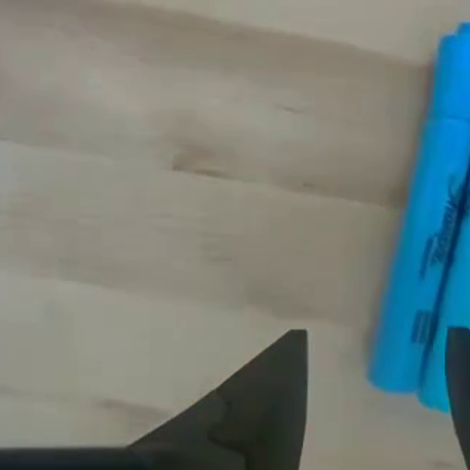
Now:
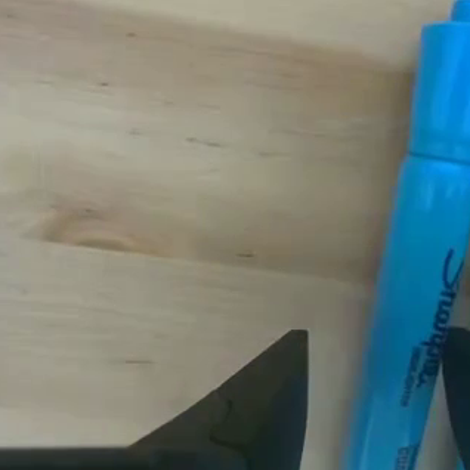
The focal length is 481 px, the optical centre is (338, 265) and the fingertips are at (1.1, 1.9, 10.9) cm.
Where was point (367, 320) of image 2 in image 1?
[397, 225]
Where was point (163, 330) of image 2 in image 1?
[247, 234]
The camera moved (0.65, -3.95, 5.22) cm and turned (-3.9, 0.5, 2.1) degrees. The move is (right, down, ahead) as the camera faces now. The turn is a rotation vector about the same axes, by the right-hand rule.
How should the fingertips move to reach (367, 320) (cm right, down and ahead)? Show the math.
Same point in image 1: (397, 225)
Lens distortion: small
Without the rotation = (397, 225) rotated by (3.9, -0.5, -2.1) degrees = (391, 190)
Parallax in y = 190 - 320 = -130 px
Pixels from centre = 190 - 265 = -75 px
Depth = (focal length * move down - pixels from centre * move ahead) / parallax = (481 * (-3.95) - (-75) * 5.22) / (-130) = (-1899.95 - (-391.5)) / (-130) = -1508.45 / (-130) = 11.6 cm
Right of the camera = (x - centre x) * depth / focal length = (367 - 338) * 11.6 / 481 = 0.7 cm
Down from the camera = (y - centre y) * depth / focal length = (320 - 265) * 11.6 / 481 = 1.3 cm
Offset = (right, down, depth) - fingertips = (0.7, 1.3, 11.6) - (1.1, 1.9, 10.9) = (-0.4, -0.6, 0.7) cm
Between the fingers? maybe
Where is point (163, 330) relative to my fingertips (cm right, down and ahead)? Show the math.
Same point in image 1: (247, 234)
Lens distortion: small
Without the rotation = (247, 234) rotated by (3.9, -0.5, -2.1) degrees = (240, 204)
Parallax in y = 204 - 330 = -126 px
Pixels from centre = 204 - 265 = -61 px
Depth = (focal length * move down - pixels from centre * move ahead) / parallax = (481 * (-3.95) - (-61) * 5.22) / (-126) = (-1899.95 - (-318.42)) / (-126) = -1581.53 / (-126) = 12.6 cm
Right of the camera = (x - centre x) * depth / focal length = (163 - 338) * 12.6 / 481 = -4.6 cm
Down from the camera = (y - centre y) * depth / focal length = (330 - 265) * 12.6 / 481 = 1.7 cm
Offset = (right, down, depth) - fingertips = (-4.6, 1.7, 12.6) - (1.1, 1.9, 10.9) = (-5.7, -0.2, 1.7) cm
Between the fingers? no
